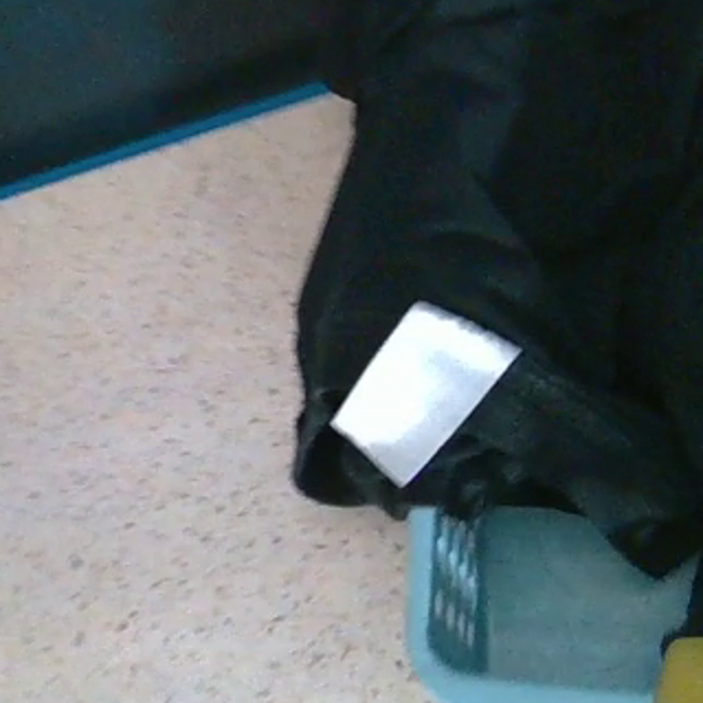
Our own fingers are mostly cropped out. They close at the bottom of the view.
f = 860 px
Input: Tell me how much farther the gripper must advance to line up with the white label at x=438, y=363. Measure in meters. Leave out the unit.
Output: 0.143
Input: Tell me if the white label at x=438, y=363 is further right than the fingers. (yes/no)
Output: yes
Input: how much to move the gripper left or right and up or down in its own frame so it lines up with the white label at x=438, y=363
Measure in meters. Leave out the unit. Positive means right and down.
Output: (0.055, 0.031)
